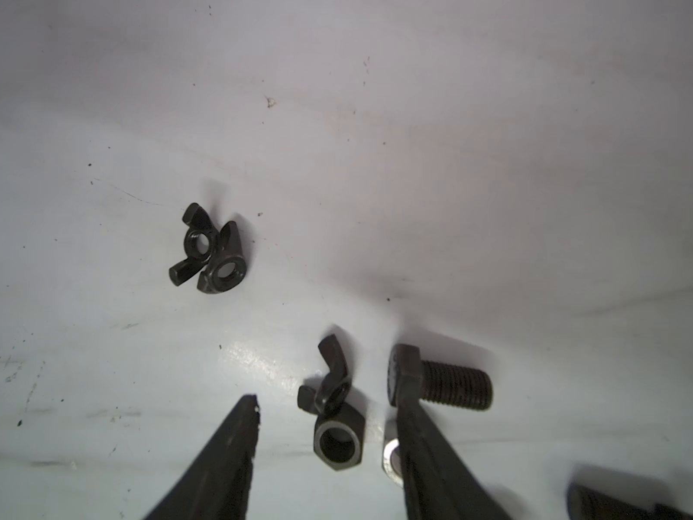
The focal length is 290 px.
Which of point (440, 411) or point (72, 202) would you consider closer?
point (440, 411)

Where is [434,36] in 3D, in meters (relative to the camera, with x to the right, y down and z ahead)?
(0.038, -0.091, 0.128)

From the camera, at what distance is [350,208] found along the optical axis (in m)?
0.14

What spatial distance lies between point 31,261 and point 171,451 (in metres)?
0.15

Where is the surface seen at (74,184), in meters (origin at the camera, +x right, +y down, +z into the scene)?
(-0.168, -0.043, 0.167)

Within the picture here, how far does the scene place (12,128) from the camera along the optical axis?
171 millimetres

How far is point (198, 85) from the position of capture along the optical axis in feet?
0.48

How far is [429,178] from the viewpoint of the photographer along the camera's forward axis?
13.3 cm

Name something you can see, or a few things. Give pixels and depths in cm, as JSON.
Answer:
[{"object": "shiny silver hex nut", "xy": [390, 453], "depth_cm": 13.9}, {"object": "white marble-look tabletop", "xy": [504, 180], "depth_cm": 12.9}, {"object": "black hex-head bolt", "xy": [441, 381], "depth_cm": 12.5}, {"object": "black winged nut", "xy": [334, 369], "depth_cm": 13.8}, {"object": "black hex nut", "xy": [339, 443], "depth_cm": 14.7}]

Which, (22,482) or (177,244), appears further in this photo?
(22,482)

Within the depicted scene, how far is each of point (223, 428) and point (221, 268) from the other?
0.249 ft

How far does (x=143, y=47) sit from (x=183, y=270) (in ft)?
0.39

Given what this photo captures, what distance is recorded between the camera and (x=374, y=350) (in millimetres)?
145

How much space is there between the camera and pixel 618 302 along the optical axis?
0.414 ft

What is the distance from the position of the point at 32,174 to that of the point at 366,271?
0.22 metres

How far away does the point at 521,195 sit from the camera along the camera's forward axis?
0.13 metres

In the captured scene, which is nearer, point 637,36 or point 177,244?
point 637,36

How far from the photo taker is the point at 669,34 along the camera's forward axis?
115 mm
